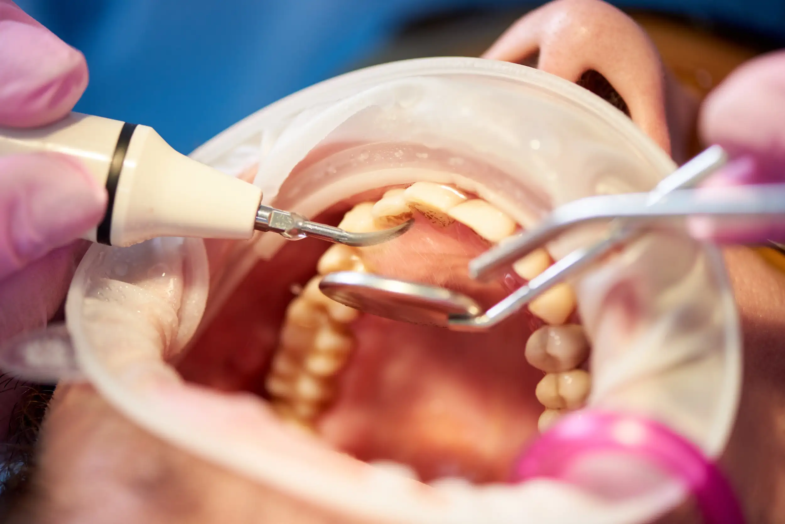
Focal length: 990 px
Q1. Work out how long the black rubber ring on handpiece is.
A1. ~16 millimeters

